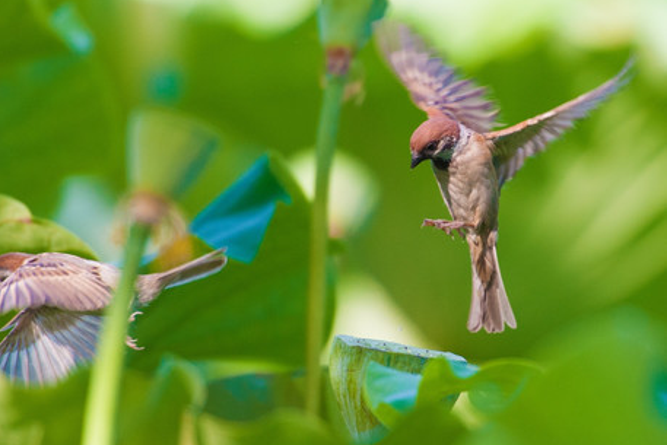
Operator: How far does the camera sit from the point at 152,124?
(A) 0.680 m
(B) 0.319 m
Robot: (A) 0.680 m
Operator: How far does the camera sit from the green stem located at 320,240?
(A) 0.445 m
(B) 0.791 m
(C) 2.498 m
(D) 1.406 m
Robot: (B) 0.791 m
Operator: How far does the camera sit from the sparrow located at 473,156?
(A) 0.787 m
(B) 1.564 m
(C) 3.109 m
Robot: (A) 0.787 m
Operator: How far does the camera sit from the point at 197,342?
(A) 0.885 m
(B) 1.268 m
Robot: (A) 0.885 m
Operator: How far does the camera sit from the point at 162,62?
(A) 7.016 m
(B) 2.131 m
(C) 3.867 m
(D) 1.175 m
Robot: (D) 1.175 m
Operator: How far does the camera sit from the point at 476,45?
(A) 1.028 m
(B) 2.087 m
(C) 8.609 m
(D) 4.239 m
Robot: (A) 1.028 m
